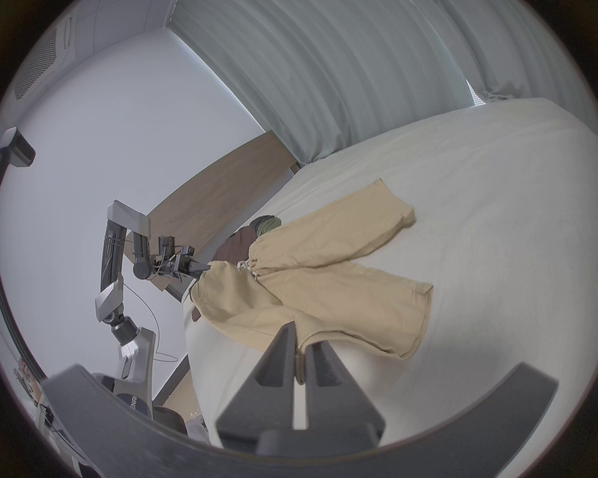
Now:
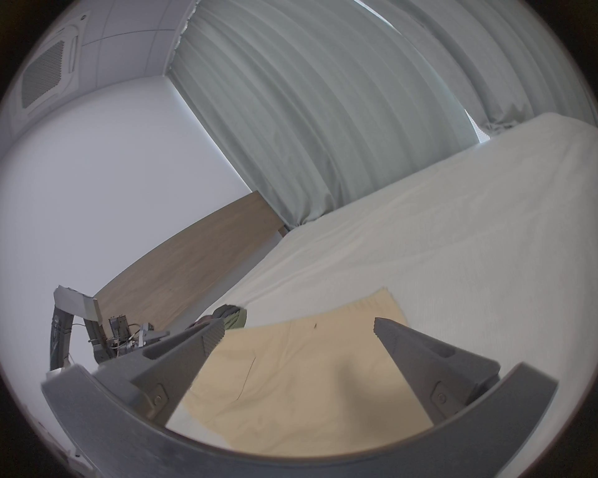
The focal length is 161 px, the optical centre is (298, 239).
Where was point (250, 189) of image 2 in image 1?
[264, 130]
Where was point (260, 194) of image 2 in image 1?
[275, 133]
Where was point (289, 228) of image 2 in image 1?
[300, 165]
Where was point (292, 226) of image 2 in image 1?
[303, 163]
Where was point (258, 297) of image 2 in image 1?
[287, 208]
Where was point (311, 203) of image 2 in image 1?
[322, 142]
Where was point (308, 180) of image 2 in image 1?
[320, 121]
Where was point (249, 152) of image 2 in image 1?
[263, 95]
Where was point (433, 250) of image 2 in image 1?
[412, 163]
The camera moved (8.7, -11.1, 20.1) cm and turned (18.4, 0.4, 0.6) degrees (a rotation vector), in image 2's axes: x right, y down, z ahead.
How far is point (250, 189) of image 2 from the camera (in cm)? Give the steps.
In image 1: (264, 130)
Lens distortion: too large to triangulate
Estimated depth ≈ 137.1 cm
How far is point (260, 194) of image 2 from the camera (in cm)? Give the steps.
In image 1: (275, 133)
Lens distortion: too large to triangulate
Estimated depth ≈ 133.3 cm
